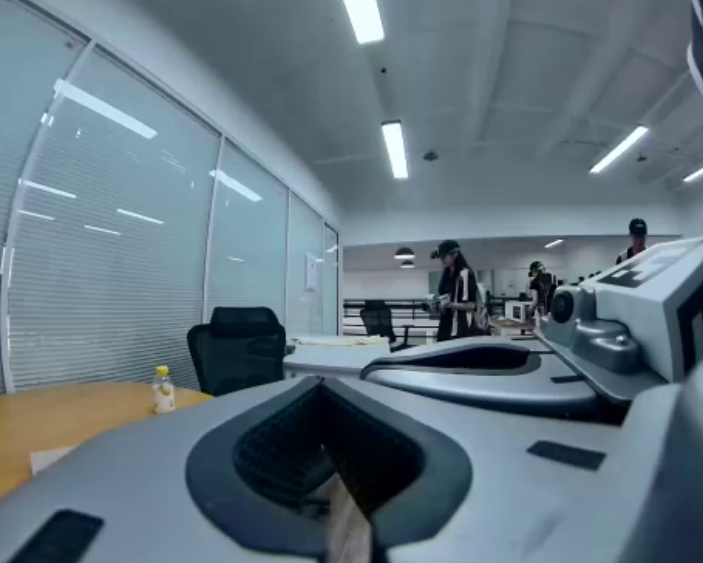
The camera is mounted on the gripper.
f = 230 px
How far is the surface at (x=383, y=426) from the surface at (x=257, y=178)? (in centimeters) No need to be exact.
232 cm
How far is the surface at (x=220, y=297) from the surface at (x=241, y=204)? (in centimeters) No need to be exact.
80 cm
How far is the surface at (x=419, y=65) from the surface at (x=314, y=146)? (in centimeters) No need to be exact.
191 cm
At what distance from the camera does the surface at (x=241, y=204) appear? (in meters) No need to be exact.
1.75 m
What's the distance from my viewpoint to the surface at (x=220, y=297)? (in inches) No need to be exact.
60 in
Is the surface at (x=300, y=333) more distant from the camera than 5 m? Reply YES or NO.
NO
